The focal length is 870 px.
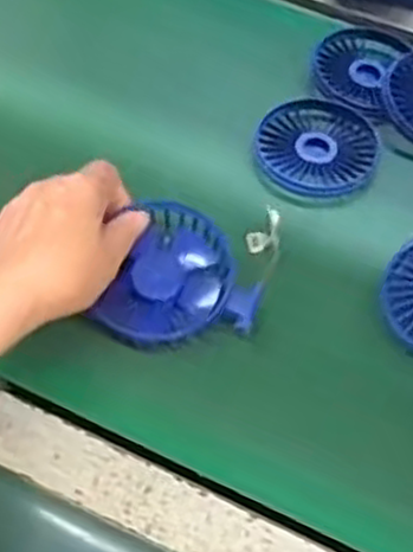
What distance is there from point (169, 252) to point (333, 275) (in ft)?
0.362

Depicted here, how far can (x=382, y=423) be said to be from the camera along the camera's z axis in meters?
0.536

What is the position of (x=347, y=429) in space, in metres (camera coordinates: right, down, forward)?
(0.087, 0.095, 0.542)

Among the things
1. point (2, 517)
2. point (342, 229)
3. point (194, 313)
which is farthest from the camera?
point (342, 229)

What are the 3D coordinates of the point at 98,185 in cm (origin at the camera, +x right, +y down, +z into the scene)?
(-5.9, -5.0, 48.1)

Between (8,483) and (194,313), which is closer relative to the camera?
(8,483)

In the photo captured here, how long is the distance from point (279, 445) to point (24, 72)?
2.000 ft

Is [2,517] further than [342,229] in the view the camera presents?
No

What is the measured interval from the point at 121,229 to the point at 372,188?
0.630ft

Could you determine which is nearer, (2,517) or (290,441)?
(2,517)

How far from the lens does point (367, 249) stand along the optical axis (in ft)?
1.875

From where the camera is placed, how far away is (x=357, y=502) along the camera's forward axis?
0.530 metres

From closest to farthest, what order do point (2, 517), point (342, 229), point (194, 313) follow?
point (2, 517)
point (194, 313)
point (342, 229)

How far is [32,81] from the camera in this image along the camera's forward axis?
999 millimetres

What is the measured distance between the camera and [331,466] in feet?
1.775

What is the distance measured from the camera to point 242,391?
1.843 feet

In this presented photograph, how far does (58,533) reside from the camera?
1.444 ft

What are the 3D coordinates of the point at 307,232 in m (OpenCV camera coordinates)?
(0.067, -0.029, 0.577)

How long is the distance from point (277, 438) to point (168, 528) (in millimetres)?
127

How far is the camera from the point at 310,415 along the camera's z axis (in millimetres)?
551

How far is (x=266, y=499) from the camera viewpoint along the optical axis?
0.545m

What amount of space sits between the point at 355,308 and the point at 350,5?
28.3cm

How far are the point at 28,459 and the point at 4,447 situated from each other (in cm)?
1.5
